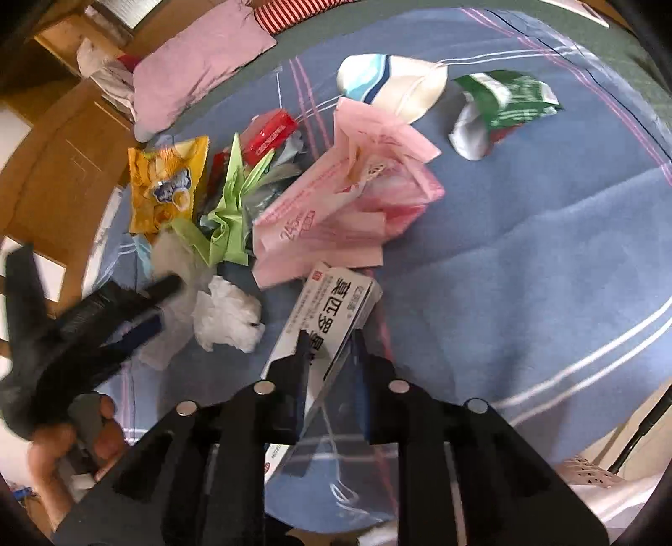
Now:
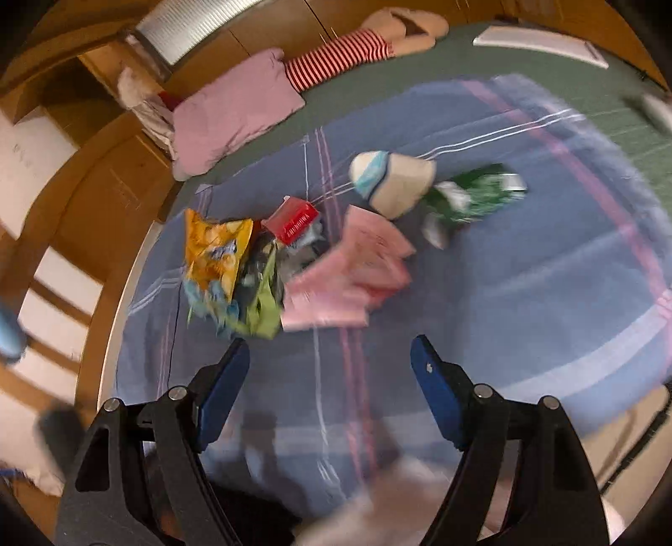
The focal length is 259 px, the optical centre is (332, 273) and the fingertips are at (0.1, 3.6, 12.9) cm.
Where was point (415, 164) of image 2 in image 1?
[423, 66]
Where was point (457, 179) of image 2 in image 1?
[488, 73]
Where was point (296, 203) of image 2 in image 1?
[270, 115]
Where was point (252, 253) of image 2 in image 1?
[212, 190]
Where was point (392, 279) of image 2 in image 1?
[417, 191]
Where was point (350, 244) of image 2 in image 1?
[346, 148]
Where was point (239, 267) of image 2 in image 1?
[195, 207]
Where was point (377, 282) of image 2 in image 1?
[394, 199]
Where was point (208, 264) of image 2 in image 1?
[156, 209]
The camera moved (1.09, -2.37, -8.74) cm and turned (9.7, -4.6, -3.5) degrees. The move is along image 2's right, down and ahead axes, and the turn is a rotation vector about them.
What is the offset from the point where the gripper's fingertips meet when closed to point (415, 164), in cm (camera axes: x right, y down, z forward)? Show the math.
In image 1: (423, 66)
Lens distortion: too large to triangulate
Estimated depth ≈ 27.0 cm
Right of the camera ≈ 9.6 cm
Down from the camera ≈ -12.6 cm
Offset = (right, down, depth) - fingertips = (9.6, -12.6, 27.0) - (0.1, 3.6, 12.9) = (9.5, -16.2, 14.1) cm
Between the fingers? no
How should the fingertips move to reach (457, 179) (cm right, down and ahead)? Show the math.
In image 1: (488, 73)
Lens distortion: too large to triangulate
Estimated depth ≈ 21.0 cm
Right of the camera ≈ 11.6 cm
Down from the camera ≈ -8.7 cm
Offset = (right, down, depth) - fingertips = (11.6, -8.7, 21.0) - (0.1, 3.6, 12.9) = (11.5, -12.3, 8.1) cm
Between the fingers? no
